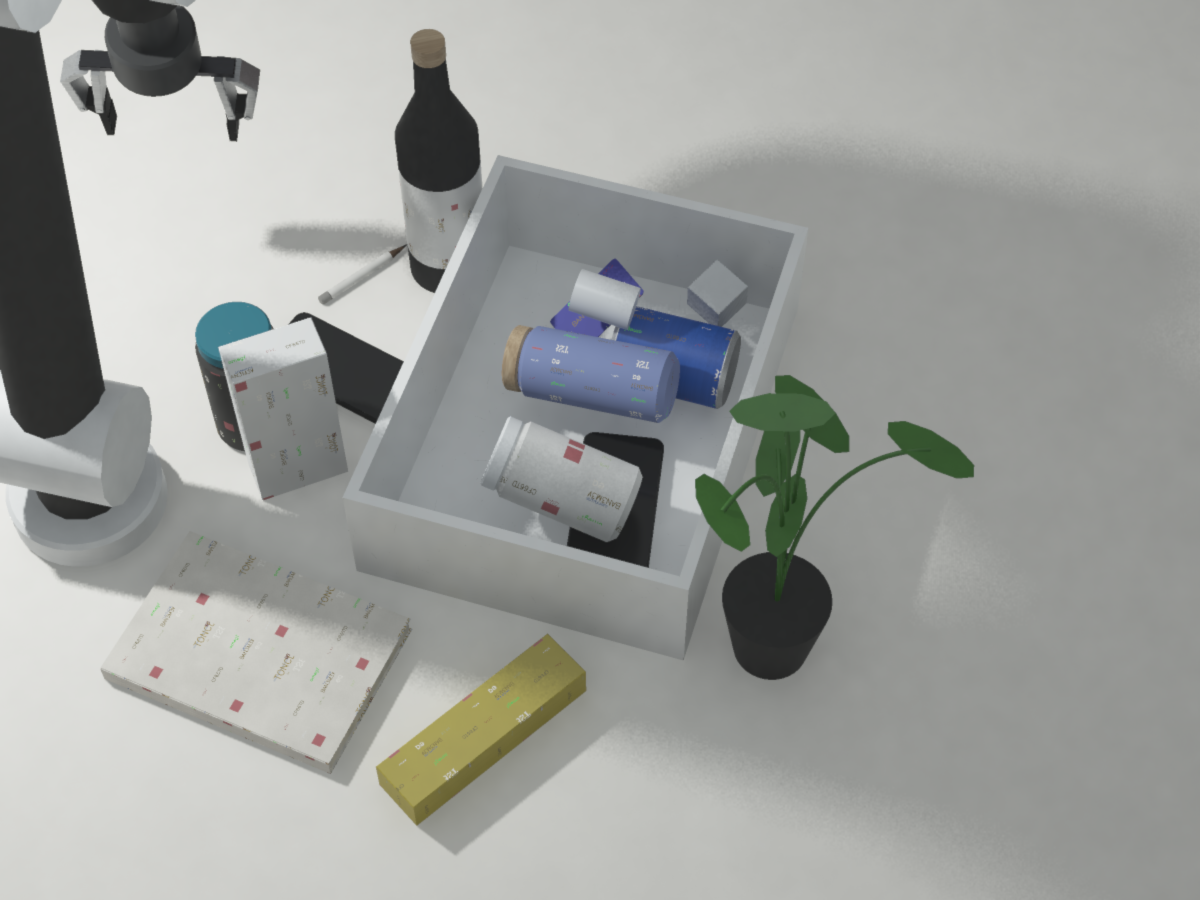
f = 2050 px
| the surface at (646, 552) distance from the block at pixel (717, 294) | 0.25 m. |
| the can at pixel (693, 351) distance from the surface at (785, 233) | 0.14 m. |
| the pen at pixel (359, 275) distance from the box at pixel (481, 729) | 0.52 m. |
